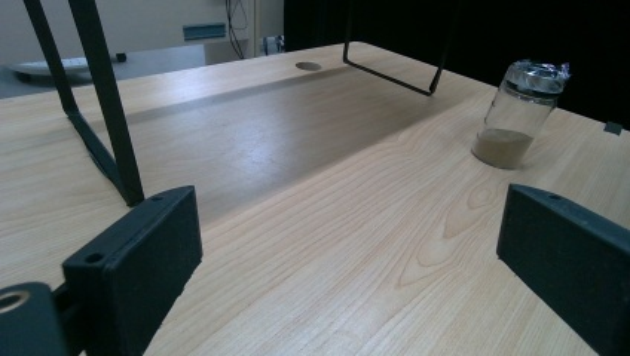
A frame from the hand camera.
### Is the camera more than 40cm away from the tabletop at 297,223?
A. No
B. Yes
A.

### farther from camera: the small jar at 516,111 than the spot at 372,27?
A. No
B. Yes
A.

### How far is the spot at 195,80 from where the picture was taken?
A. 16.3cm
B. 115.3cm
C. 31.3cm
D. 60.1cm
D.

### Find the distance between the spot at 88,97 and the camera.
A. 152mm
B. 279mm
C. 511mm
C.

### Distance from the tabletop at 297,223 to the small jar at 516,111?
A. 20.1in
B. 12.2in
B.

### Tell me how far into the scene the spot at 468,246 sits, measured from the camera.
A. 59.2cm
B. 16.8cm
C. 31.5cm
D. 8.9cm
C.

